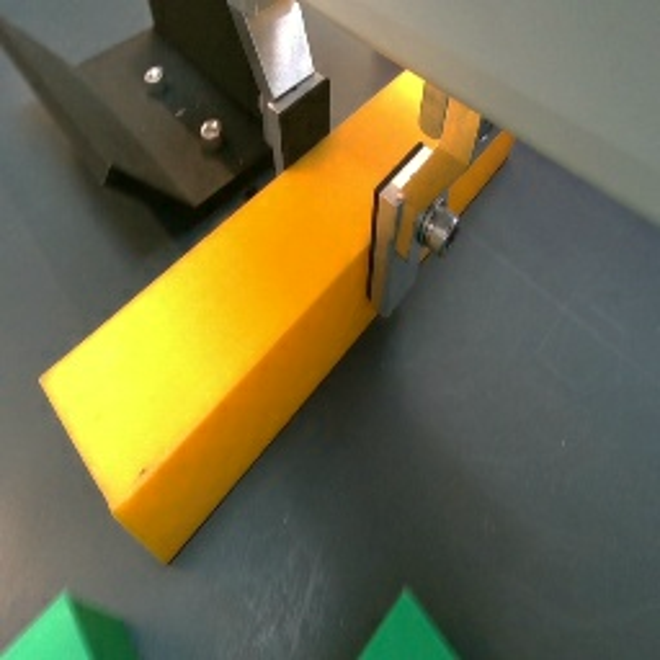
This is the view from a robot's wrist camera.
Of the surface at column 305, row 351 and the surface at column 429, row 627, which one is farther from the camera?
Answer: the surface at column 305, row 351
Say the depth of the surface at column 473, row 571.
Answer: approximately 117 mm
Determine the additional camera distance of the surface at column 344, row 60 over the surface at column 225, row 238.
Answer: approximately 119 mm
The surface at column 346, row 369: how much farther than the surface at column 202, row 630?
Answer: approximately 36 mm
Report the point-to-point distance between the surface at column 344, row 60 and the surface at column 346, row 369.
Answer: approximately 160 mm
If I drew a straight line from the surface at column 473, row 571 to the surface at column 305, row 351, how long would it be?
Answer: approximately 69 mm
